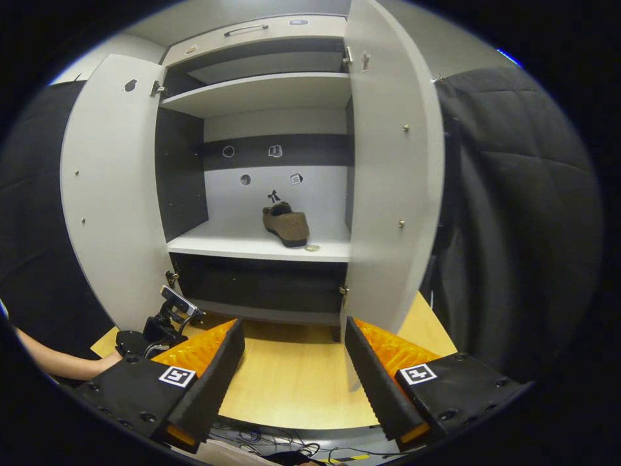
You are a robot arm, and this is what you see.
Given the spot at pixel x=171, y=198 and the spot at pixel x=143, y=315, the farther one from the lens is the spot at pixel x=171, y=198.
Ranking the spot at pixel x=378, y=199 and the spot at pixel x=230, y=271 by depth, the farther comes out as the spot at pixel x=230, y=271.
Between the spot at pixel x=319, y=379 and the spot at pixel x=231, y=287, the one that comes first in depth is the spot at pixel x=319, y=379.
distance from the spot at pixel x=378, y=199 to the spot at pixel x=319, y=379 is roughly 471mm
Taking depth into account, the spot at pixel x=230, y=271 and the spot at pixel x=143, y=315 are 368mm apart.
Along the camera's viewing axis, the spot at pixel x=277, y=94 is 420mm out.
